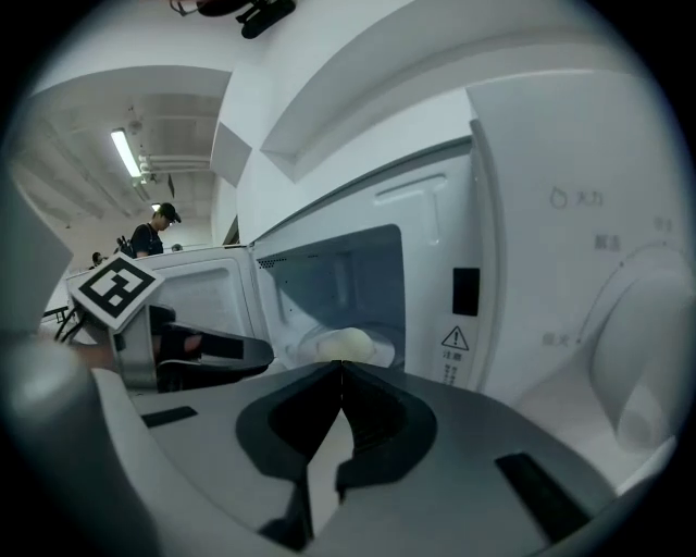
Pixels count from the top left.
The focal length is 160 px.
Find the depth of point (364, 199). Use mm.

90 mm.

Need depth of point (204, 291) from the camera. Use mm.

227 mm.

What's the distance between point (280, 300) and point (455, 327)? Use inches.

12.5 in.

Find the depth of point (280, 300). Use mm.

321 mm.

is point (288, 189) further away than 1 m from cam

No.

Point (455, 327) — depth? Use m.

0.069 m.

